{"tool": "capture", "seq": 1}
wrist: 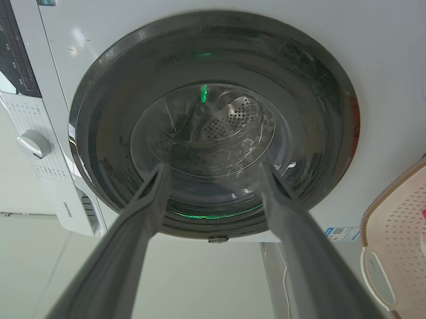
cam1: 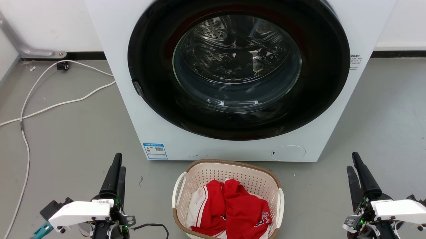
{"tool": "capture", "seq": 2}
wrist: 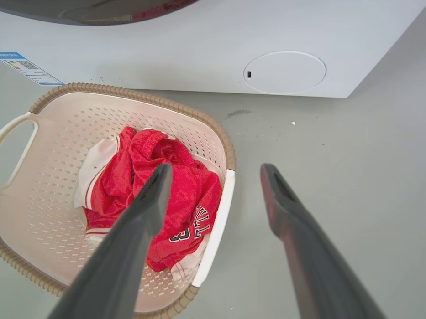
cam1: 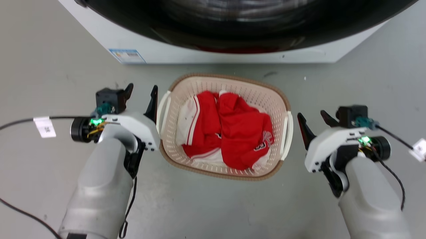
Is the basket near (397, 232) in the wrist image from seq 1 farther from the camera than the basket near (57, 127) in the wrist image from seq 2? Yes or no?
yes
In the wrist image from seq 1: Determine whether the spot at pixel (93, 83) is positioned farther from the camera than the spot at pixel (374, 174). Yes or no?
no
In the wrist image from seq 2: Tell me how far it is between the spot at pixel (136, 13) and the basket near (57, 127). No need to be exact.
254 millimetres
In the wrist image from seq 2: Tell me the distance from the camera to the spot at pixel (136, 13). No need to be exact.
216 millimetres
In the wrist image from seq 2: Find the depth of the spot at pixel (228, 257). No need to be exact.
390 millimetres
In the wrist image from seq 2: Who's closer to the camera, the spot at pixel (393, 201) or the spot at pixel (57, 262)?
the spot at pixel (57, 262)
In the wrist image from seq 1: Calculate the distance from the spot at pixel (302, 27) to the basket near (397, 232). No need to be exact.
481 millimetres
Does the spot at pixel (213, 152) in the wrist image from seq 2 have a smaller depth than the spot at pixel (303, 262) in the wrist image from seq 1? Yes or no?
no
